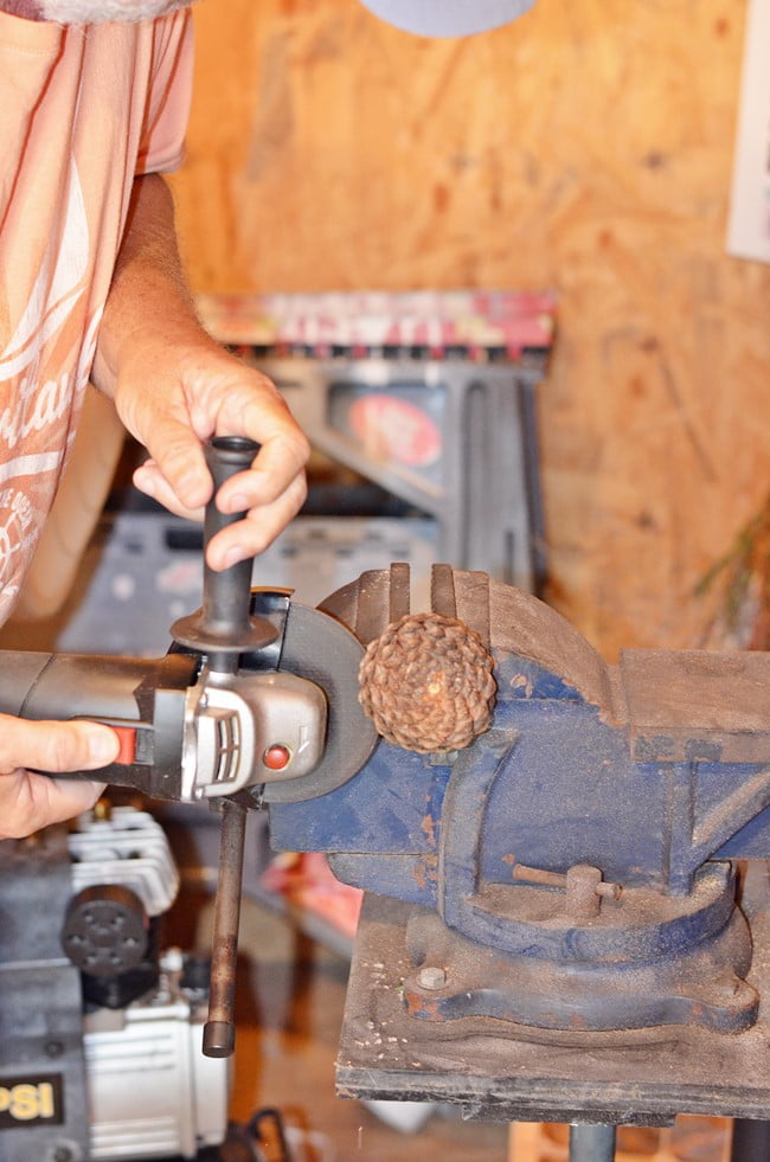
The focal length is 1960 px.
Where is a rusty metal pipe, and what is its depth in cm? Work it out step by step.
Pixel: (226, 931)
Edge pixels: (217, 1054), (233, 801)
Apparent span = sqrt((233 - 217)^2 + (1054 - 801)^2) = 254 px
Physical span: about 15.5 cm
Depth = focal length * physical span / apparent span = 1960 * 15.5 / 254 = 119.6 cm
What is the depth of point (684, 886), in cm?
124.2
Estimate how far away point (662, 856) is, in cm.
124.0
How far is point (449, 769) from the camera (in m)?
1.225
